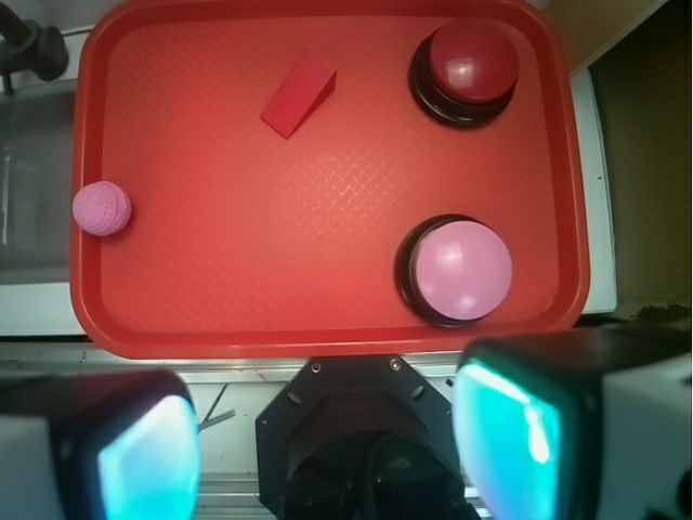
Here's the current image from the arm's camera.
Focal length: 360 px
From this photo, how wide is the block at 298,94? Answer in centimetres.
3.3 centimetres

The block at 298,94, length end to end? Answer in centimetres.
6.6 centimetres

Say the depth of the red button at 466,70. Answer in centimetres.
26.1 centimetres

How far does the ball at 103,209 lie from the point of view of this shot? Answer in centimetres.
26.1 centimetres

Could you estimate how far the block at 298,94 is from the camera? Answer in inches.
11.0 inches

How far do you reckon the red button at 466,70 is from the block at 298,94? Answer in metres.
0.130 metres

